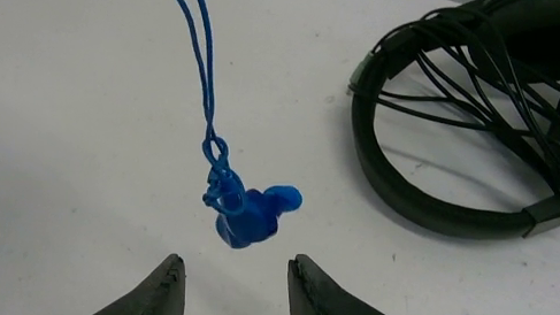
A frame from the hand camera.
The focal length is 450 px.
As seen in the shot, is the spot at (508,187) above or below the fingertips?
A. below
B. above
B
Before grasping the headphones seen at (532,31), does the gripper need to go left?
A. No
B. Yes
A
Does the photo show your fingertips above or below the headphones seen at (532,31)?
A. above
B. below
B
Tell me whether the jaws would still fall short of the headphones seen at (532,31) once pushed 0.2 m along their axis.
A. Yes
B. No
B
